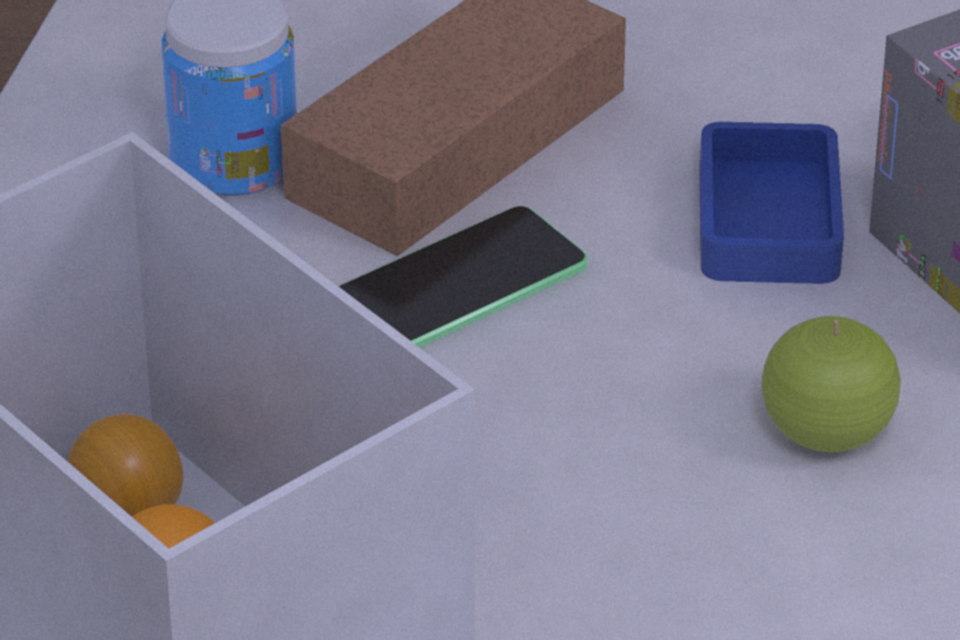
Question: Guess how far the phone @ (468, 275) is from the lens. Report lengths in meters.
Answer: 2.26 meters

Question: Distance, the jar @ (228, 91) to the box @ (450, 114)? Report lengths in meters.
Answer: 0.15 meters

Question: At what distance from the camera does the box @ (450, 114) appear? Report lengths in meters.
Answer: 2.30 meters

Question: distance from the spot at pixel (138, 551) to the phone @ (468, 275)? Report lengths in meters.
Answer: 0.54 meters

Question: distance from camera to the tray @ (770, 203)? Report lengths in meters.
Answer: 2.32 meters

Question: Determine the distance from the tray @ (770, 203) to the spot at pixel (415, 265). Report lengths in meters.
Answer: 0.24 meters

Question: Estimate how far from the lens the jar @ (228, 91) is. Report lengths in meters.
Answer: 2.27 meters

